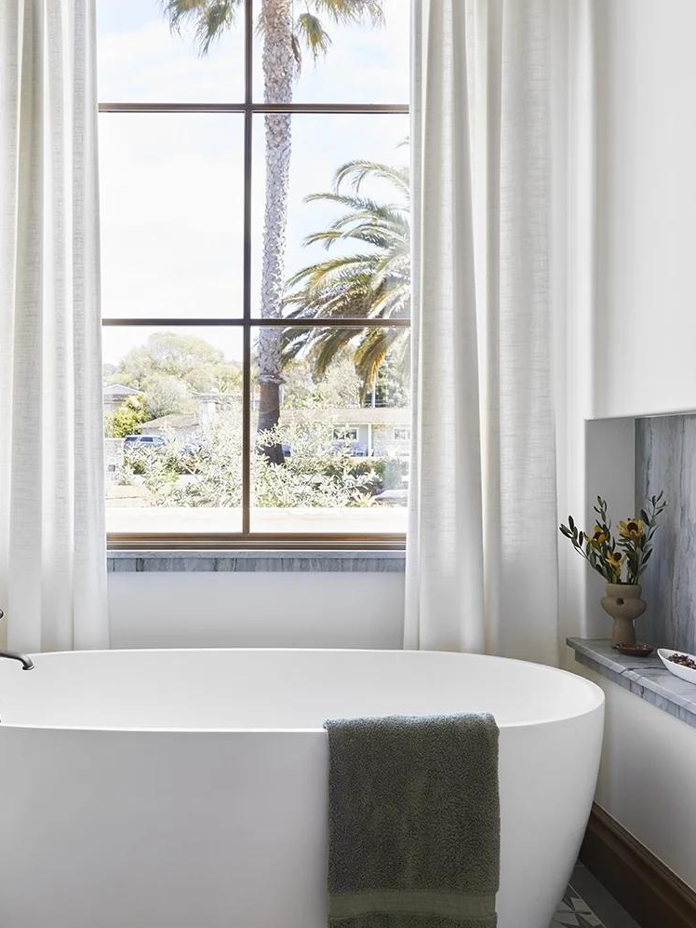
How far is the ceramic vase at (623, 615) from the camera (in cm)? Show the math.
Opposite edges: (623, 584), (623, 646)
Real span ≈ 16.5 cm
Span in pixels = 646 − 584 = 62 px
Focal length ≈ 970 px
Depth = focal length × real span ÷ span in pixels = 970 × 16.5 ÷ 62 = 258.1 cm
